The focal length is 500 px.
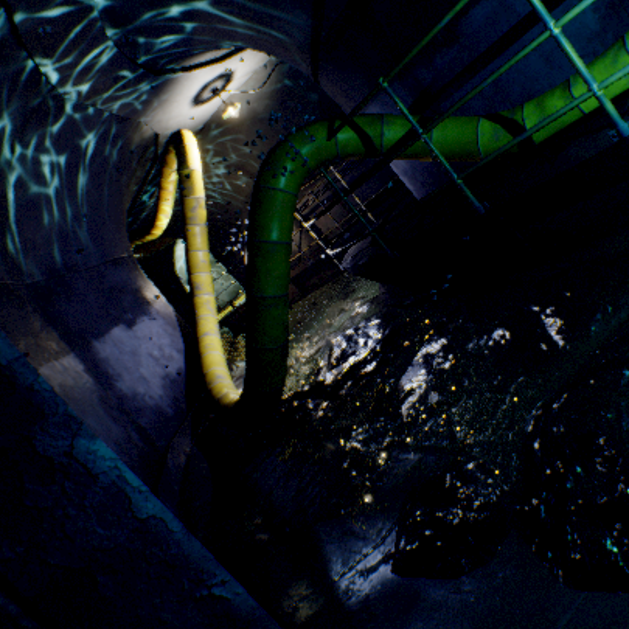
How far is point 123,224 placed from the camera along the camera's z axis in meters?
9.21

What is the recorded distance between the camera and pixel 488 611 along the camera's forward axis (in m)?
1.82

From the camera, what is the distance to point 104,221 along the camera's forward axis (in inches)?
331

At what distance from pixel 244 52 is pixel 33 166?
4107 millimetres

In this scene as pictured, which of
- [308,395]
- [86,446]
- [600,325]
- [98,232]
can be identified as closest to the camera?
[86,446]

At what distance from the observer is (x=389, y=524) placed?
2.86m

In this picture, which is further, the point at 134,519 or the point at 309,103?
the point at 309,103

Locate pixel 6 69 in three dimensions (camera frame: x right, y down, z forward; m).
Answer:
(-3.02, -2.47, 5.10)

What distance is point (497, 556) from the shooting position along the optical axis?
210 cm

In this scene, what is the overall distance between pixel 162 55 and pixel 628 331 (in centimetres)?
683

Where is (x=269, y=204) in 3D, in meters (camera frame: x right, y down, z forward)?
(-0.39, -1.03, 4.56)

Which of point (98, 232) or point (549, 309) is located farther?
point (98, 232)

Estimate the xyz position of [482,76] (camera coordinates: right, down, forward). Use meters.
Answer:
(1.66, -2.34, 4.49)

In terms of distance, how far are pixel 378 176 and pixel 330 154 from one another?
24.9ft

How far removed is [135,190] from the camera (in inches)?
471

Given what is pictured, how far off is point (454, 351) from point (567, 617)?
2.40 metres

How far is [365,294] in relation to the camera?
8289mm

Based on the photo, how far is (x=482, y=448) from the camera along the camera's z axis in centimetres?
277

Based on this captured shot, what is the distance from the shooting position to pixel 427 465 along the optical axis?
3118 mm

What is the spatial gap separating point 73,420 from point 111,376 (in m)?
6.06

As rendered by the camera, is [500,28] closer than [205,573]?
No

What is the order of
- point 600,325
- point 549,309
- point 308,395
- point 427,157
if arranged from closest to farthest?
point 600,325
point 549,309
point 427,157
point 308,395

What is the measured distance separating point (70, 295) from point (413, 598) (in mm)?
6128
